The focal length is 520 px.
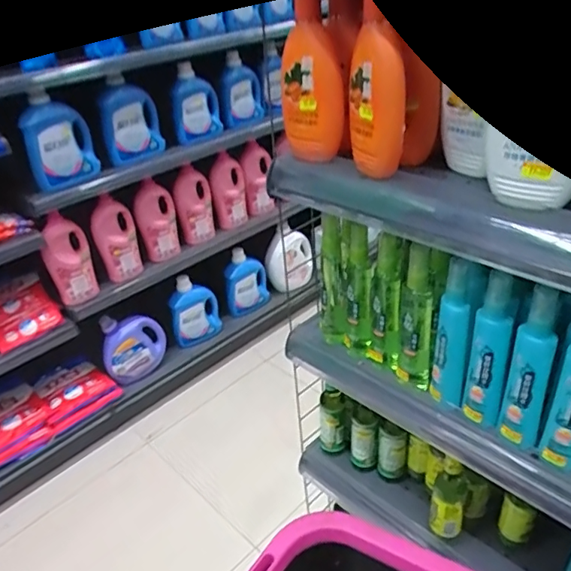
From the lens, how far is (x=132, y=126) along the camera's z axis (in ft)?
5.689

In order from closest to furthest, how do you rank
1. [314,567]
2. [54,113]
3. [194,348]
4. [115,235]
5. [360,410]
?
[314,567] → [360,410] → [54,113] → [115,235] → [194,348]

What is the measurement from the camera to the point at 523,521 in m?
0.634

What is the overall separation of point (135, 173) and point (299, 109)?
54.00 inches

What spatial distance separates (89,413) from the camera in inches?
70.41

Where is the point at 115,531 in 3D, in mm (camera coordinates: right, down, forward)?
(-582, 841, 1791)

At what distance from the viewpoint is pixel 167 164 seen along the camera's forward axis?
185.8 centimetres

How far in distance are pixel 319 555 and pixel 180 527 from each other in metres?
1.497

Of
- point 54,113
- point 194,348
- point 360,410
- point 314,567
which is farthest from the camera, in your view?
point 194,348

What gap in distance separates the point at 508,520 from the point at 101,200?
1483 millimetres

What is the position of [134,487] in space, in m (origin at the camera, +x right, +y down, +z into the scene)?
(-0.522, 0.699, 1.814)

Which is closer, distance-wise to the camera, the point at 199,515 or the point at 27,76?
the point at 27,76

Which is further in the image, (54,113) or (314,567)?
(54,113)

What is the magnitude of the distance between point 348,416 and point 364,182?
39.3cm

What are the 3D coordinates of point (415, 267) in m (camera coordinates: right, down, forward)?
(0.131, -0.019, 0.528)

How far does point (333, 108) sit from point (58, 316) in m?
1.395

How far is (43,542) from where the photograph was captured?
65.85 inches

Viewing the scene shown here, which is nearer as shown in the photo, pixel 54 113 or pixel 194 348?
pixel 54 113

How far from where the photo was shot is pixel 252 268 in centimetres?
221.2

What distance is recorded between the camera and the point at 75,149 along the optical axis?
164.3 centimetres

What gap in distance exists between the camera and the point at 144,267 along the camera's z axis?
1892mm

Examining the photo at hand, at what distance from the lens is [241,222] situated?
7.070 ft

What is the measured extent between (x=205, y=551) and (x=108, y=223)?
1233 millimetres
